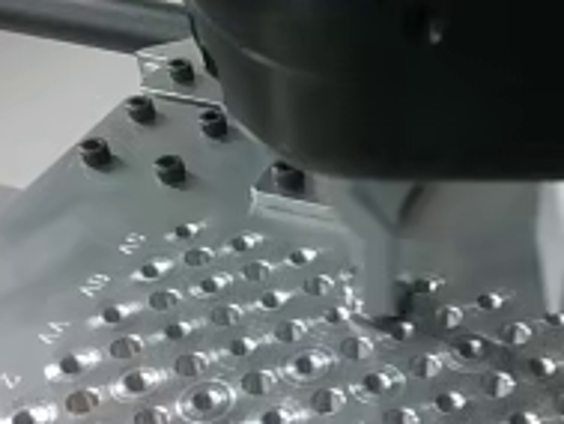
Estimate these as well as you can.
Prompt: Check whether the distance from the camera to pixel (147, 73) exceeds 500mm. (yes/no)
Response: No

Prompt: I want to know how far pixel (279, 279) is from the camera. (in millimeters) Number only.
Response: 275

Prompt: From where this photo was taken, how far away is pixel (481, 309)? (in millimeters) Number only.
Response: 258

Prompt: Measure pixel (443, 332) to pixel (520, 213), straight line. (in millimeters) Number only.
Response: 62

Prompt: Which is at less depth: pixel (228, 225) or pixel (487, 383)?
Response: pixel (487, 383)

